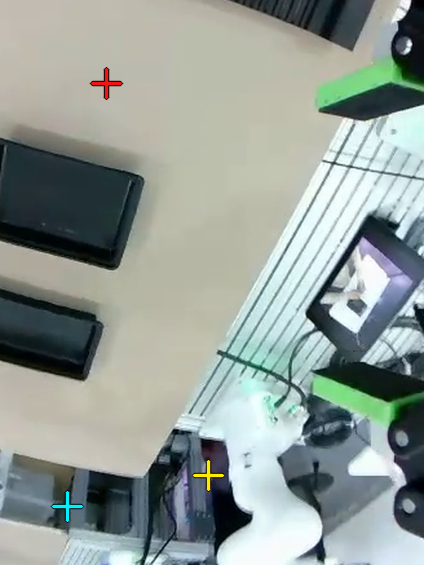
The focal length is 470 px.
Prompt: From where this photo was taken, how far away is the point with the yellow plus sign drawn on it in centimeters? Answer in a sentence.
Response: The distance between the lens and the point with the yellow plus sign drawn on it is 239.6 centimeters.

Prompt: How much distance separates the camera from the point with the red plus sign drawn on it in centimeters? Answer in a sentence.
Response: The distance between the camera and the point with the red plus sign drawn on it comes out to 47.4 centimeters.

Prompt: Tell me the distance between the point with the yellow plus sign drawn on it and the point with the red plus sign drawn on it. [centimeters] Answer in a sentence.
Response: The straight-line distance between the point with the yellow plus sign drawn on it and the point with the red plus sign drawn on it is 231.0 centimeters.

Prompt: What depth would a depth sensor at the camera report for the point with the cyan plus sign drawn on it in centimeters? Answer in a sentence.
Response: The distance from the camera to the point with the cyan plus sign drawn on it is 180.9 centimeters.

